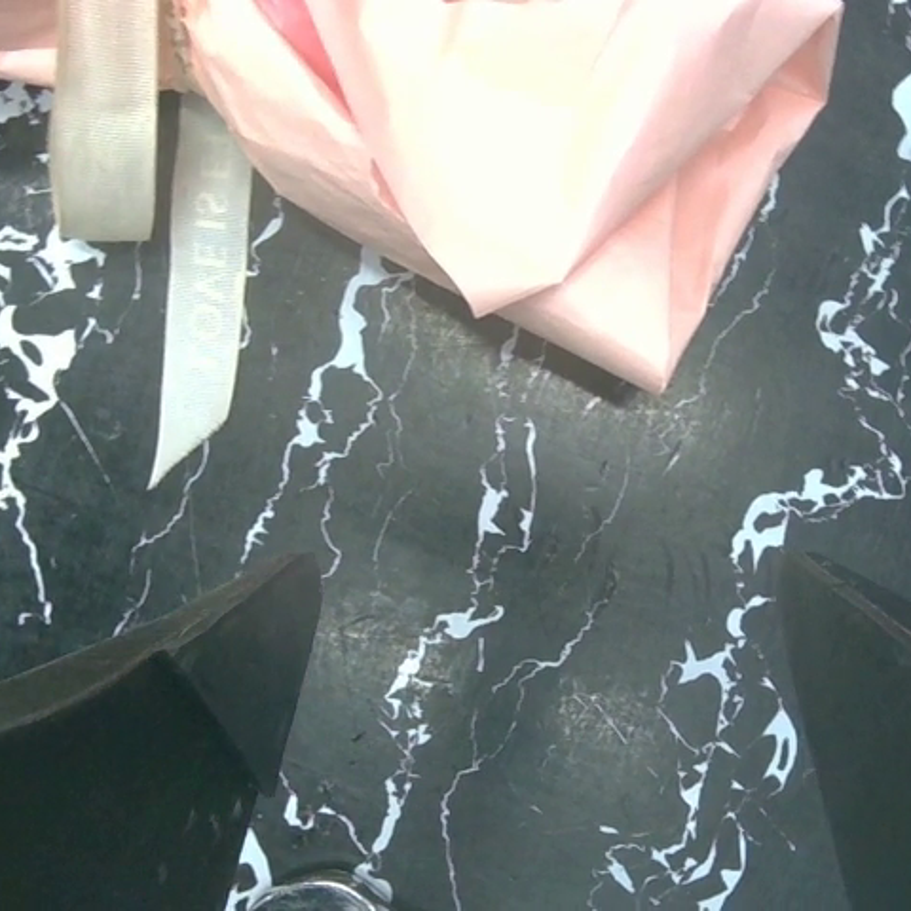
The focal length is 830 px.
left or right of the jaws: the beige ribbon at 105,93 left
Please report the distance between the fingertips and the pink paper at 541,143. 0.112 meters
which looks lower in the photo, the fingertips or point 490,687 point 490,687
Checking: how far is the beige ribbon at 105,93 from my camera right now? 0.221 meters
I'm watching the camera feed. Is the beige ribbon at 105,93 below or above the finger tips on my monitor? above
